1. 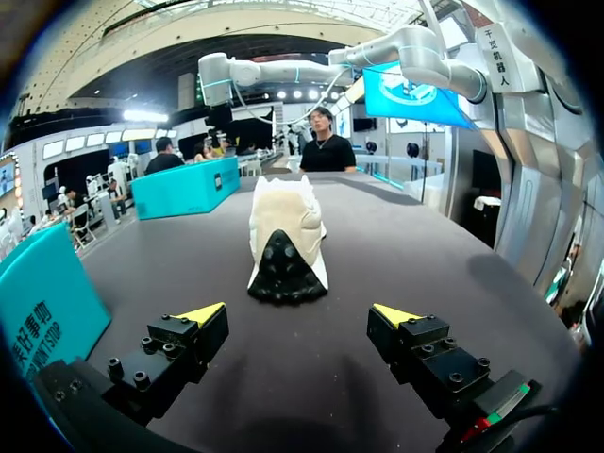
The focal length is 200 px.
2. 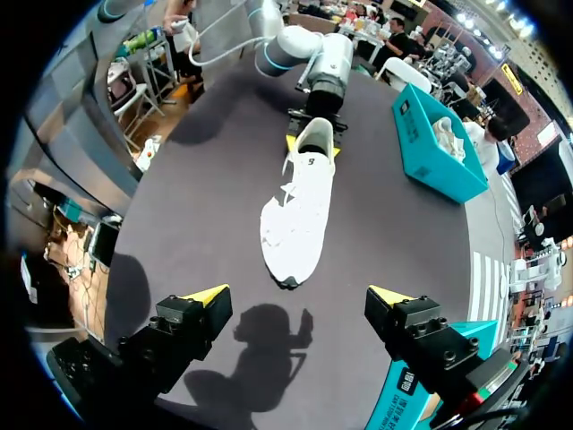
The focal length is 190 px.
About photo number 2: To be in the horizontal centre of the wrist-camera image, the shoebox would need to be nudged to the left.
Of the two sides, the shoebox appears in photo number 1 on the left.
